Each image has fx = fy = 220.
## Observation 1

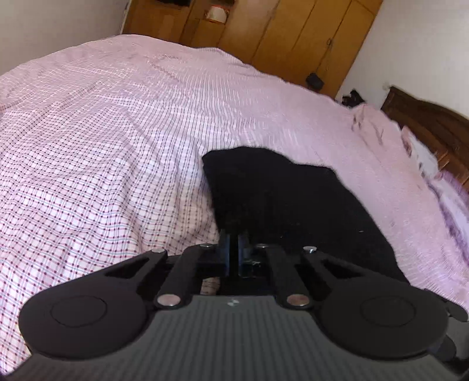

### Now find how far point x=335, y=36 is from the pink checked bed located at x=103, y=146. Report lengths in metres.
Around 2.977 metres.

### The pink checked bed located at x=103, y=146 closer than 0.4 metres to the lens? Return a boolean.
True

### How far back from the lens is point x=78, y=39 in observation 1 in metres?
About 1.532 metres from the camera.

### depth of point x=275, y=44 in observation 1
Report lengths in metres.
That's 2.183 metres.

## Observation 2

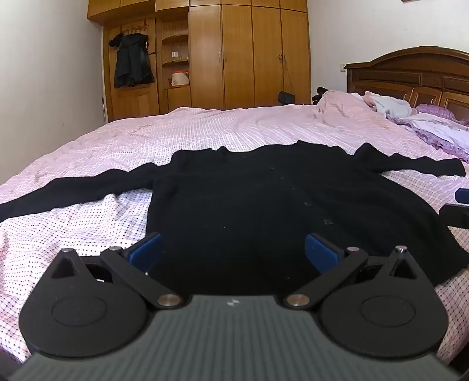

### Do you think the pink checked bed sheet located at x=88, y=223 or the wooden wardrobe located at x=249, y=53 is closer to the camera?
The pink checked bed sheet, by the look of it.

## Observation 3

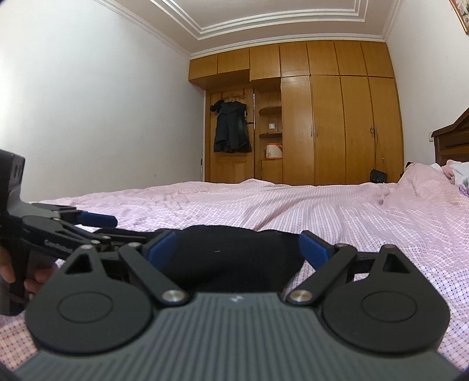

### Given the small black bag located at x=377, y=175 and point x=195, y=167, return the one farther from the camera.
Point x=195, y=167, I'd say.

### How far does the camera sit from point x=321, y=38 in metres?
Looks like 2.526 metres.

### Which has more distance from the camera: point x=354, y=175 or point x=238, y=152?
Point x=238, y=152 is the farther one.

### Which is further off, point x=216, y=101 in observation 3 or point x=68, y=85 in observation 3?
The farther one is point x=216, y=101 in observation 3.

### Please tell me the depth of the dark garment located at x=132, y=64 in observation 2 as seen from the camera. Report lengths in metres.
The depth is 2.660 metres.

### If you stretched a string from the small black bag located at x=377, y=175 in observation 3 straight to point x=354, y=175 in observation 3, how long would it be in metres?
Somewhere around 0.328 metres.

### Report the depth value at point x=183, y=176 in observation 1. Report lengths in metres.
Estimated at 0.264 metres.

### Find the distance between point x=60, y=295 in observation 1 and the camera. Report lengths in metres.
Its depth is about 0.051 metres.

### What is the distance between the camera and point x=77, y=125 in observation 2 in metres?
Close to 2.285 metres.

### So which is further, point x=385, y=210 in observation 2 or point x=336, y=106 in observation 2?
Point x=336, y=106 in observation 2 is further.

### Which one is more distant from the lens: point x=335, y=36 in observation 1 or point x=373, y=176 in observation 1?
It would be point x=335, y=36 in observation 1.

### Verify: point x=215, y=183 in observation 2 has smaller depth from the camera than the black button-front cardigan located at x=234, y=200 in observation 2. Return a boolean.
False

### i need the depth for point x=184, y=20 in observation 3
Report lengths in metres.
Around 2.340 metres.

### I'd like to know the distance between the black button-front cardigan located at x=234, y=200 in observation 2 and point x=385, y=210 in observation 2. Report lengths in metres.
The distance is about 0.206 metres.

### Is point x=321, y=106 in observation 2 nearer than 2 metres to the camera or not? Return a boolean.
True

